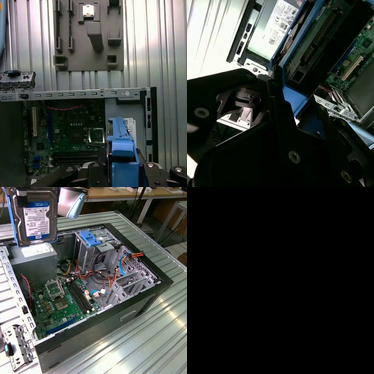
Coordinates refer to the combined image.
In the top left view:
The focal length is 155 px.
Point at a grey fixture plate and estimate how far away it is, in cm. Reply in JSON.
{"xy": [88, 35], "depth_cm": 33.0}
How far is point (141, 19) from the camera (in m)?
0.469
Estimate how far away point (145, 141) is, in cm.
30.9
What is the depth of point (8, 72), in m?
0.331
